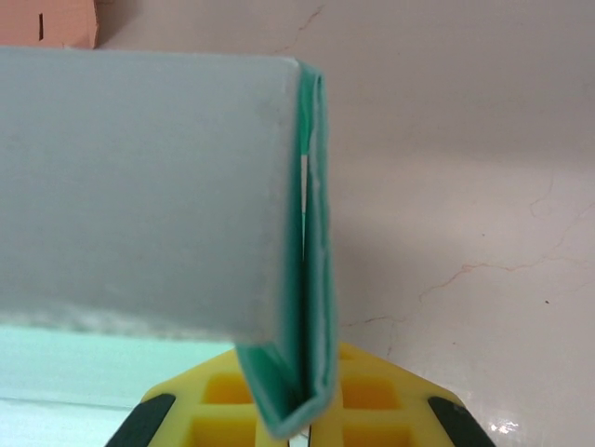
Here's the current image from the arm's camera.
1. For the log: distance between pixel [531, 272] and pixel [283, 401] in m? Tell me briefly.
Pixel [531, 272] and pixel [283, 401] are 0.171 meters apart.
2. Along the viewing direction, how far away is pixel [95, 241] in m? Tell me briefly.
The camera sees pixel [95, 241] at a depth of 0.069 meters.
3. What's the range from the camera to pixel [531, 272] in m? Tell me briefly.
Pixel [531, 272] sits 0.183 meters from the camera.
4. distance camera pixel [335, 262]
[m] Tell me briefly.
Pixel [335, 262] appears at a camera distance of 0.216 meters.
